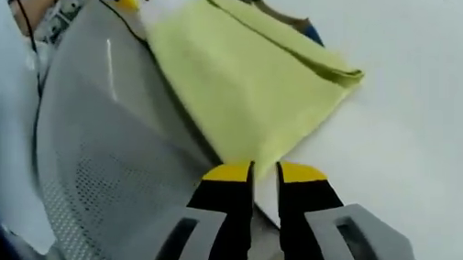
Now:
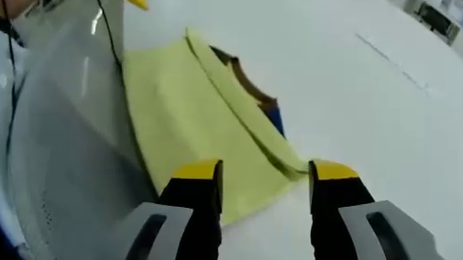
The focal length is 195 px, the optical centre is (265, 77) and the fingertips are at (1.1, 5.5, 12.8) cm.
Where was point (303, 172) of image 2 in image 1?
[355, 73]
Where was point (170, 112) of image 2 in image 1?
[205, 57]
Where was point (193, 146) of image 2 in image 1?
[236, 79]
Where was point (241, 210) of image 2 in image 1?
[302, 130]
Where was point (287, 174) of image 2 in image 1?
[340, 82]
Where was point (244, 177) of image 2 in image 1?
[297, 96]
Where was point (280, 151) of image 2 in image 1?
[327, 61]
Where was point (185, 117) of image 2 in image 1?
[223, 57]
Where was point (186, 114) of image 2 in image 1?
[223, 54]
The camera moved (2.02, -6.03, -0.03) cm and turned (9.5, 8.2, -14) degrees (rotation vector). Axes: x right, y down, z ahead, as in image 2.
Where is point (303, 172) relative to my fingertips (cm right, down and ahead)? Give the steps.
In image 1: (355, 73)
Lens distortion: too large to triangulate
Depth: about 22.1 cm
Right of the camera: about 4.8 cm
Down from the camera: about 12.0 cm
From the fingertips = (right, down, depth) - fingertips = (4.8, 12.0, 22.1) - (1.1, 5.5, 12.8) = (3.7, 6.5, 9.3) cm
Would the fingertips close on that exact spot? no
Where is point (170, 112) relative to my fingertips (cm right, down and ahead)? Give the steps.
In image 1: (205, 57)
Lens distortion: too large to triangulate
Depth: about 25.5 cm
Right of the camera: about -13.7 cm
Down from the camera: about 5.0 cm
From the fingertips = (right, down, depth) - fingertips = (-13.7, 5.0, 25.5) - (1.1, 5.5, 12.8) = (-14.8, -0.5, 12.7) cm
Would the fingertips close on that exact spot? no
